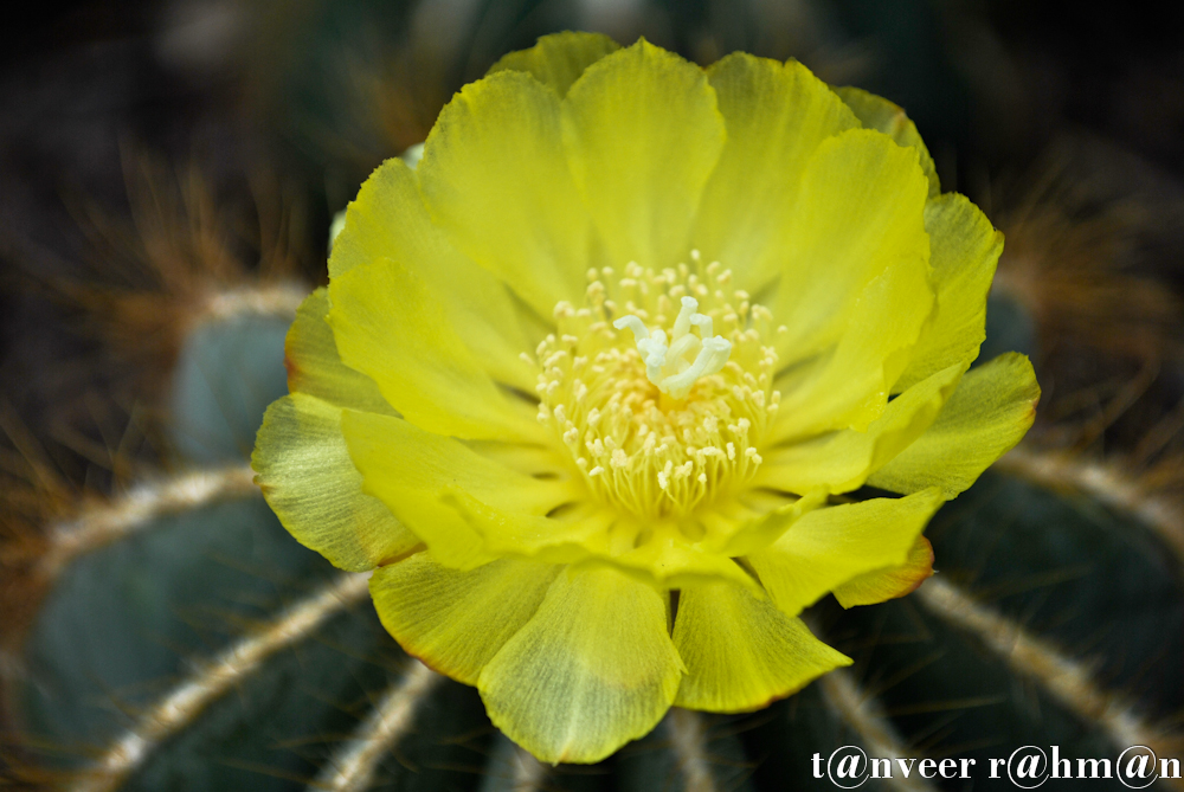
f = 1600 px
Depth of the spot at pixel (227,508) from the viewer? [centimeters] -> 13.1 centimeters
